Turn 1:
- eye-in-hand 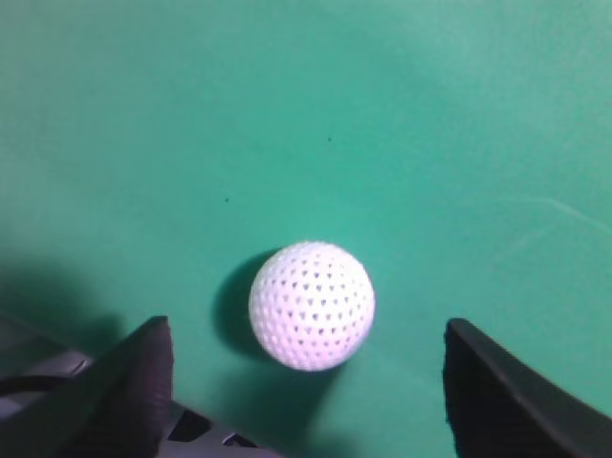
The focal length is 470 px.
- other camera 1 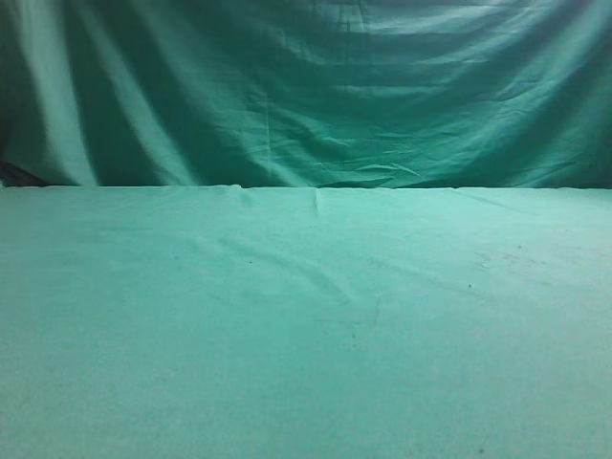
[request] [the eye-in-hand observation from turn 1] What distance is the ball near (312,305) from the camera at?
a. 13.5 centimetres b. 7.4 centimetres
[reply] a. 13.5 centimetres
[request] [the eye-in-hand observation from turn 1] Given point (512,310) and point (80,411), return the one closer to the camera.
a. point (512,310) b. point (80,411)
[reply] b. point (80,411)
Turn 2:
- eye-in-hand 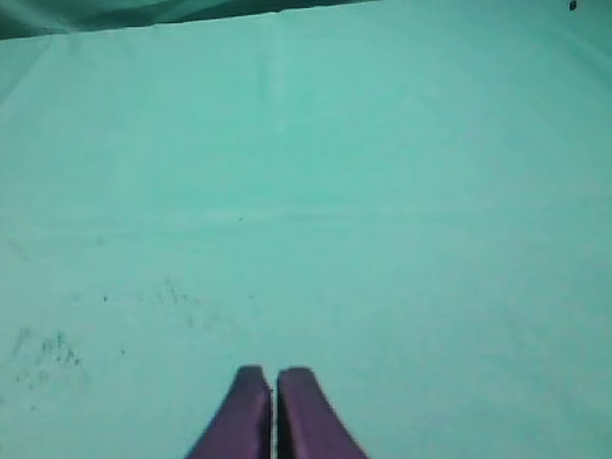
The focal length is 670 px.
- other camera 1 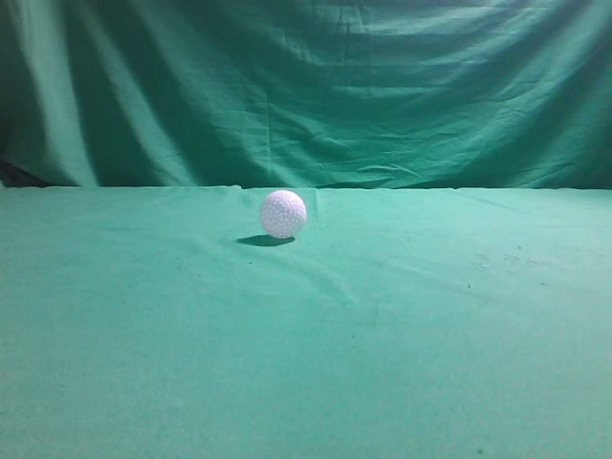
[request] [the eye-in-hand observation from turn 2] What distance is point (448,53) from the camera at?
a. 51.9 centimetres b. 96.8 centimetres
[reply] a. 51.9 centimetres
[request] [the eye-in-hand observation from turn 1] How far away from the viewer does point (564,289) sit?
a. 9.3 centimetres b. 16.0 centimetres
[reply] b. 16.0 centimetres
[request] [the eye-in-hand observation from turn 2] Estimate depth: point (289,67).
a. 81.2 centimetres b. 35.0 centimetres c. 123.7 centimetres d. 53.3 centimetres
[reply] d. 53.3 centimetres
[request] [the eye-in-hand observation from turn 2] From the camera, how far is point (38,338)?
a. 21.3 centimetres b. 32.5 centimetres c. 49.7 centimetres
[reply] b. 32.5 centimetres
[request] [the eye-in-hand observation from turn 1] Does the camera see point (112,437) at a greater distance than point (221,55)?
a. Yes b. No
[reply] b. No
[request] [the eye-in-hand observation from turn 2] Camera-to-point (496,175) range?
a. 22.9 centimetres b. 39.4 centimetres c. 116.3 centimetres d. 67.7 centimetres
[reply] b. 39.4 centimetres
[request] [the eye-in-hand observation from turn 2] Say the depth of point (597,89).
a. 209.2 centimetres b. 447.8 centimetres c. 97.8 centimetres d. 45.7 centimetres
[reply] d. 45.7 centimetres
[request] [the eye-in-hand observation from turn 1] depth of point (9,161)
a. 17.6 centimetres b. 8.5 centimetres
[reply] a. 17.6 centimetres
